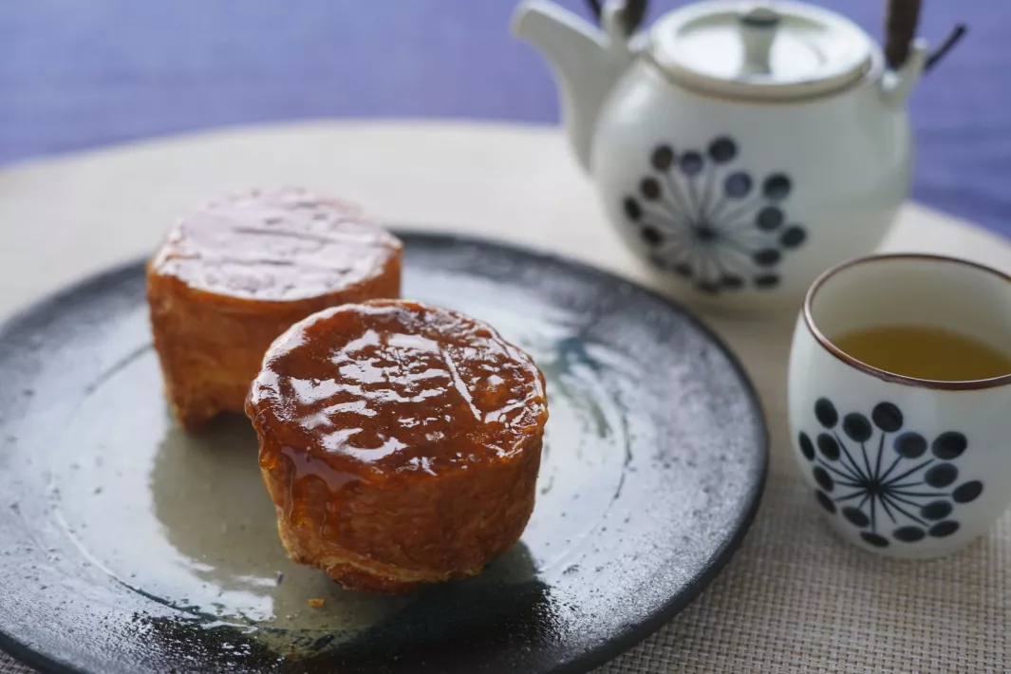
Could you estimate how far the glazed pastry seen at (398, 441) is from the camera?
0.358 meters.
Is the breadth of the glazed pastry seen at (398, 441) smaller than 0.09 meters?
Yep.
